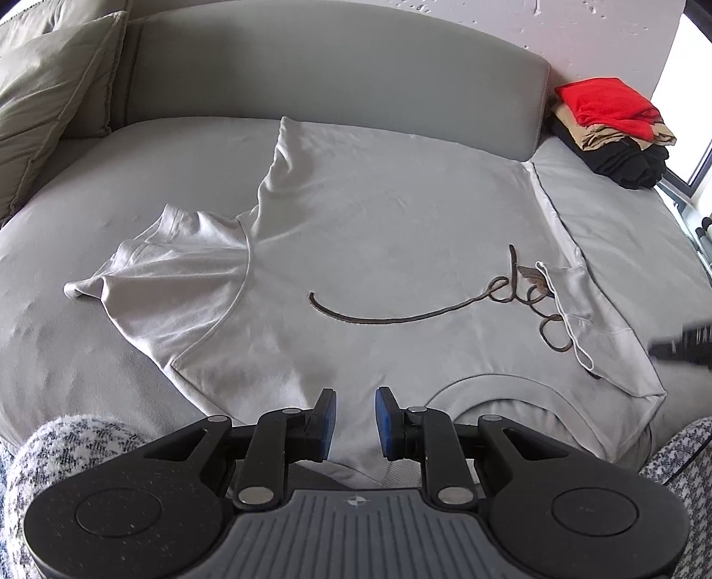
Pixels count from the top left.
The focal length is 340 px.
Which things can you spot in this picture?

Pale shirt, grey sofa, cushions, stacked clothes, black gripper, patterned fabric

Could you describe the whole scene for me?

A pale, light-coloured shirt with a dark line design is spread out on a grey sofa, with one sleeve out to the left and the other folded inward on the right. A stack of red, tan and black clothes sits at the upper right, and grey cushions are at the left. The black gripper's two jaws reach in from the bottom, with black-and-white patterned fabric at the lower corners.

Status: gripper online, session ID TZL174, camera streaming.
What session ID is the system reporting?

The session ID is TZL174.

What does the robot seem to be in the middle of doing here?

Folding clothes

Tell me if the surface at [130, 166] is nearer to the camera than 0.2 metres. (yes/no)

no

